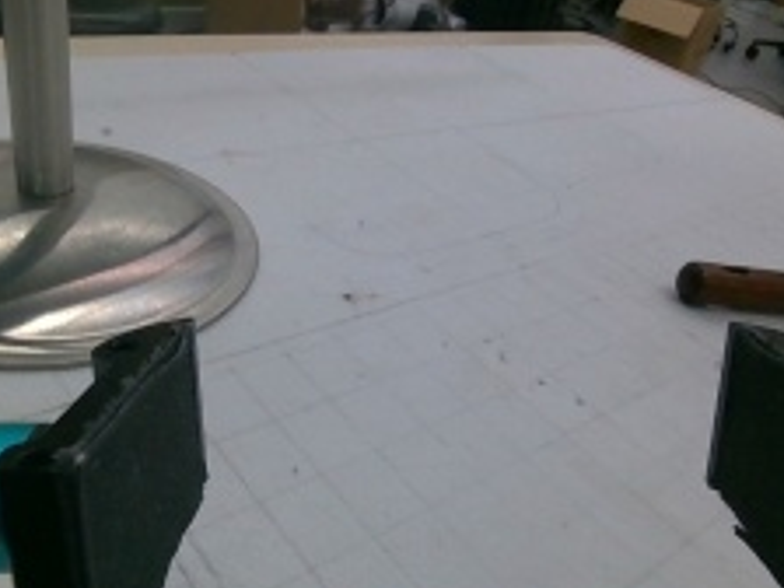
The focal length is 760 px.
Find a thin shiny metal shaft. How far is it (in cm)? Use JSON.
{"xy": [43, 124], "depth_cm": 24.5}
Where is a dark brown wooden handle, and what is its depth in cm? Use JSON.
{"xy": [733, 288], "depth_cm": 32.1}
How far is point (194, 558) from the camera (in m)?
0.180
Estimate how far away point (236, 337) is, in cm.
24.9
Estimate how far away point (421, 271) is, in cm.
30.5
